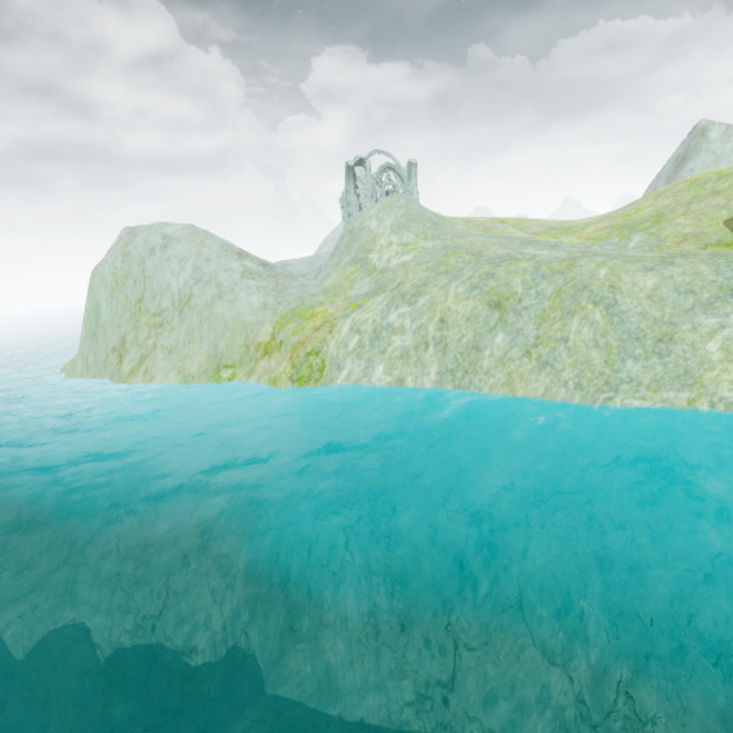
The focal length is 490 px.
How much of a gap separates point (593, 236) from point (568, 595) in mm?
19204

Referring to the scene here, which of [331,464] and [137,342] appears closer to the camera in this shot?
[331,464]

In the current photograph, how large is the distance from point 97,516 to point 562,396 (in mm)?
18781

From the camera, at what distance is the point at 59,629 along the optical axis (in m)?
16.9

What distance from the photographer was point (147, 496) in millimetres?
20624

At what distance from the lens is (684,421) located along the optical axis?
1207 cm

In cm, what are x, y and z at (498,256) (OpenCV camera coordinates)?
(590, -485, 2201)

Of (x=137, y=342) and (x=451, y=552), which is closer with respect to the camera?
(x=451, y=552)

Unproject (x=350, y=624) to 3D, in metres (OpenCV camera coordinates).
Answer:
(-0.42, 6.90, 12.78)

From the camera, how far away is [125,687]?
52.9ft

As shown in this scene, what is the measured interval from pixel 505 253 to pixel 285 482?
555 inches

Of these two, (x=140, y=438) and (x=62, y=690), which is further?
(x=140, y=438)

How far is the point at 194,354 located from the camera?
1015 inches

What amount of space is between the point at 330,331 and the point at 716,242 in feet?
54.1

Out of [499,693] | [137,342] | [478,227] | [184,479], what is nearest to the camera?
[499,693]

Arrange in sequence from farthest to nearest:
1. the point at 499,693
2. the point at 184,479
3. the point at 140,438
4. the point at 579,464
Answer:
1. the point at 140,438
2. the point at 184,479
3. the point at 579,464
4. the point at 499,693

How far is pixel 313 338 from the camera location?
72.1ft

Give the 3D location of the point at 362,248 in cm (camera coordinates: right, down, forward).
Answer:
(-15, -617, 2661)

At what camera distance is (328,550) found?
45.3ft

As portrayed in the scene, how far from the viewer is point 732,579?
30.6 ft

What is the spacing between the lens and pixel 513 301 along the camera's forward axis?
17.4 meters

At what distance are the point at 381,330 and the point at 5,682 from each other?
59.1 feet

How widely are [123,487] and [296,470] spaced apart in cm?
862
